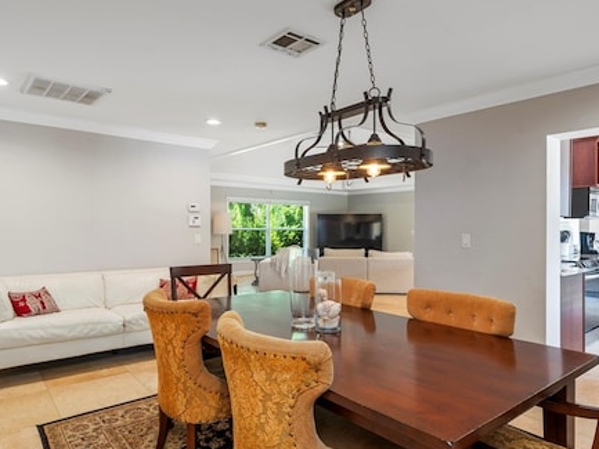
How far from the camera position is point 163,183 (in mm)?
5175

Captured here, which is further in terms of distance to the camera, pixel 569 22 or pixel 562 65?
pixel 562 65

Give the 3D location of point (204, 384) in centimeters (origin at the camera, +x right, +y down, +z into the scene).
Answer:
(-46, 78, 202)

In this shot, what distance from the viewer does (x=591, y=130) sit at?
3110 mm

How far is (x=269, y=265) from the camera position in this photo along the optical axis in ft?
23.7

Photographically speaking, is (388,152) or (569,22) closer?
(388,152)

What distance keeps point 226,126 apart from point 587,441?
419cm

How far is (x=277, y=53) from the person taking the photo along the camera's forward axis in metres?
2.80

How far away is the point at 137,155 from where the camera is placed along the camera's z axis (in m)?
4.97

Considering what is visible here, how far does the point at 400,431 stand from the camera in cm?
116

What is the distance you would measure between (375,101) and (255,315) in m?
1.41

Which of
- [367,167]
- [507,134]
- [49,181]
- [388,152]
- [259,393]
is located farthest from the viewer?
[49,181]

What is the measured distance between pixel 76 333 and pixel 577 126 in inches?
175

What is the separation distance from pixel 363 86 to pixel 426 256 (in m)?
1.79

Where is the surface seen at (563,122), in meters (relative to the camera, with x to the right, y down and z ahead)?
(2.05, -0.79, 3.25)

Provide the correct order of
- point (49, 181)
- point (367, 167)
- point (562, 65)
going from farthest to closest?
point (49, 181)
point (562, 65)
point (367, 167)

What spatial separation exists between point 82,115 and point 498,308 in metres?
4.22

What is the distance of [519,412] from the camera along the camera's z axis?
1.26m

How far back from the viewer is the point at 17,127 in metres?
4.24

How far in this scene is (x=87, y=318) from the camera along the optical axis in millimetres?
3773

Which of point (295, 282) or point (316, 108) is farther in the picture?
point (316, 108)

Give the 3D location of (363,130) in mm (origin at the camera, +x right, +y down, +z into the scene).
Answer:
(970, -1429, 6364)

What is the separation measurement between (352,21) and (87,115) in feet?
10.3
